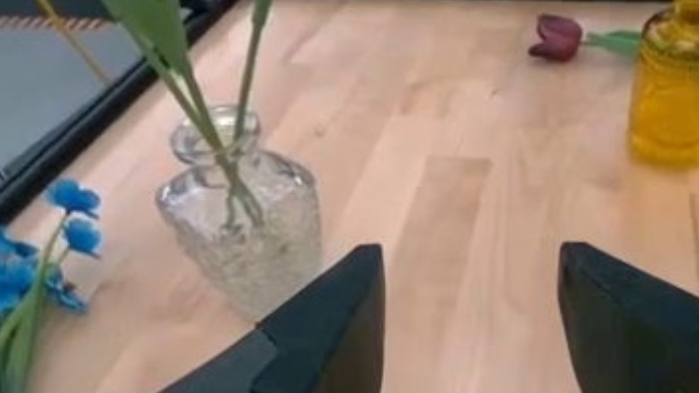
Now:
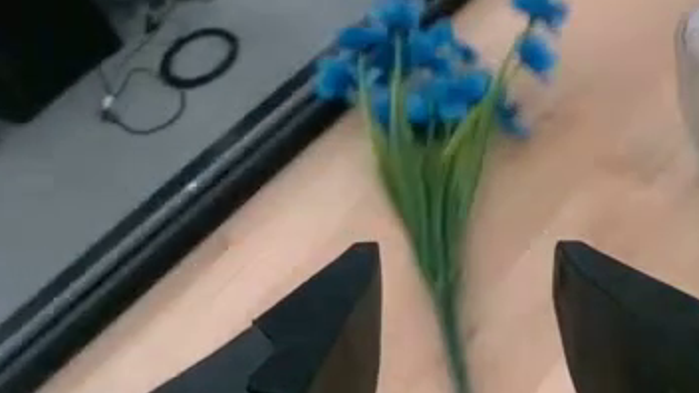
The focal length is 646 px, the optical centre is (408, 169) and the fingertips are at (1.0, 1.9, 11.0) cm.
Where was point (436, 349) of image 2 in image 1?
out of view
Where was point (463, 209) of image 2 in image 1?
[18, 390]
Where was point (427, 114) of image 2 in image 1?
out of view
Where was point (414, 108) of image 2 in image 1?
out of view
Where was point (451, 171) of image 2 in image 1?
[6, 357]
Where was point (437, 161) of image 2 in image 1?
out of view
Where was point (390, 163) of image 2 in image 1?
out of view
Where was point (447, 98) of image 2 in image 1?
out of view
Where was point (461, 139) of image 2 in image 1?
[15, 324]
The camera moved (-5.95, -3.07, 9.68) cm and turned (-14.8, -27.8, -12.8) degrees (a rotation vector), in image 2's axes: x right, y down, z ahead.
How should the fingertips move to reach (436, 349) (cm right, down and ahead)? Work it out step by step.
In image 1: out of view, so can't triangulate
Depth: about 29.3 cm
Right of the camera = (x - centre x) * depth / focal length = (436 - 408) * 29.3 / 646 = 1.3 cm
Down from the camera = (y - centre y) * depth / focal length = (349 - 169) * 29.3 / 646 = 8.2 cm
From the fingertips = (right, down, depth) - fingertips = (1.3, 8.2, 29.3) - (1.0, 1.9, 11.0) = (0.3, 6.3, 18.3) cm
Between the fingers? no
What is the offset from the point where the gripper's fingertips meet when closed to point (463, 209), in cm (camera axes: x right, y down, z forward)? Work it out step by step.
In image 1: (18, 390)
Lens distortion: small
With the camera's turn undone = (18, 390) rotated by (14.8, 27.8, 12.8) degrees = (362, 152)
Shift in x = 362 - 463 = -101 px
Pixels from centre = 362 - 408 = -46 px
Depth = (focal length * move right - pixels from centre * move ahead) / shift = (646 * (-5.95) - (-46) * 9.68) / (-101) = (-3843.7 - (-445.28)) / (-101) = -3398.42 / (-101) = 33.6 cm
Right of the camera = (x - centre x) * depth / focal length = (463 - 408) * 33.6 / 646 = 2.9 cm
Down from the camera = (y - centre y) * depth / focal length = (209 - 169) * 33.6 / 646 = 2.1 cm
From the fingertips = (right, down, depth) - fingertips = (2.9, 2.1, 33.6) - (1.0, 1.9, 11.0) = (1.9, 0.2, 22.6) cm
Between the fingers? no
